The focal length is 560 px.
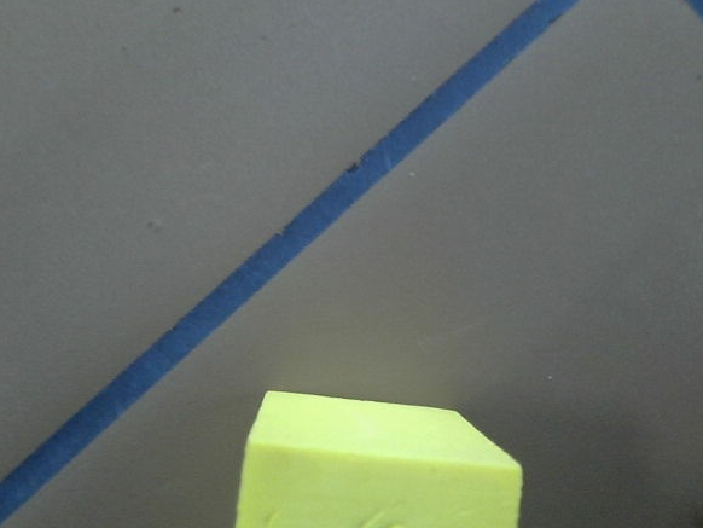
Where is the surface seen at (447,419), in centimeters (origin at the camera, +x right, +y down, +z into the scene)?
(2.9, 4.7, 16.8)

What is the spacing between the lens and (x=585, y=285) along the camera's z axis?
0.190 m

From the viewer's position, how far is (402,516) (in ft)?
0.404

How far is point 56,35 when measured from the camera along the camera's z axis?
177 millimetres

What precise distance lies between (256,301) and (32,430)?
0.256 feet

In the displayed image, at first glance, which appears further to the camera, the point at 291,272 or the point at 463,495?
the point at 291,272

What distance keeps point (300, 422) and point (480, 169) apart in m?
0.102

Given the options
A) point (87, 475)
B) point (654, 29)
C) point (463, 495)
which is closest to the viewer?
point (463, 495)

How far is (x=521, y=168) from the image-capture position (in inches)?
7.46

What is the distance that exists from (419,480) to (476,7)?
6.02 inches

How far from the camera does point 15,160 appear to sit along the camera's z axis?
0.174 meters

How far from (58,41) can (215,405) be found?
4.91 inches

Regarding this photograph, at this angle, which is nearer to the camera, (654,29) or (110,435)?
(110,435)

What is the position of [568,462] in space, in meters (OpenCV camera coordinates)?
(0.072, 0.066, 0.186)

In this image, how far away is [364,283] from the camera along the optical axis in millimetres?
182

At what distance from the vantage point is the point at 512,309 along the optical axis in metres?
0.187

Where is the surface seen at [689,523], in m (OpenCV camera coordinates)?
(0.114, 0.088, 0.188)

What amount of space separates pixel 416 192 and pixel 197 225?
2.81 inches

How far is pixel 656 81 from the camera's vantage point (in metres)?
0.196

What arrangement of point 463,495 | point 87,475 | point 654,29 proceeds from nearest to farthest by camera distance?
point 463,495, point 87,475, point 654,29

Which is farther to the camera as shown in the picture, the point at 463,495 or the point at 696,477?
the point at 696,477

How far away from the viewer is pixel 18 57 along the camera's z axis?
17.6cm

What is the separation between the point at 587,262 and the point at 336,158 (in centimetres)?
9.1
